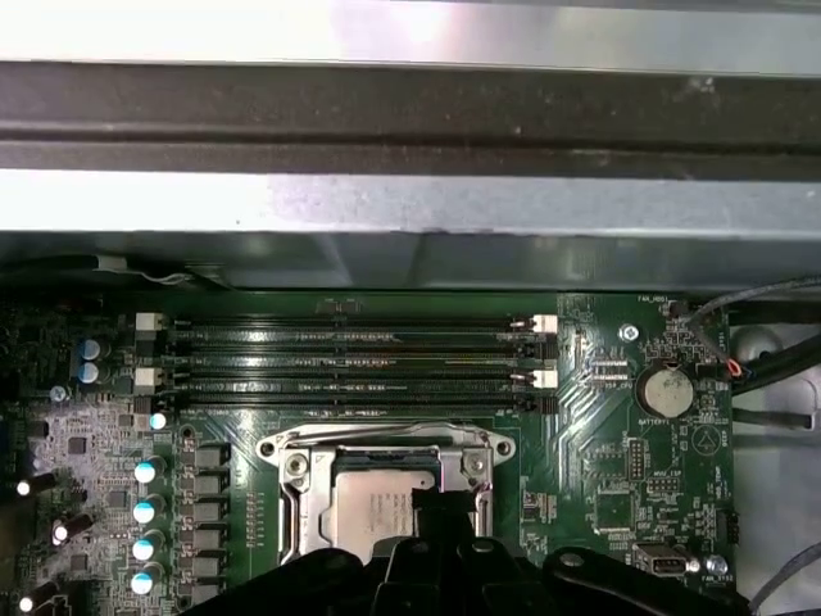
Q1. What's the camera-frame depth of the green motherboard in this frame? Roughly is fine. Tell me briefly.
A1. 191mm.

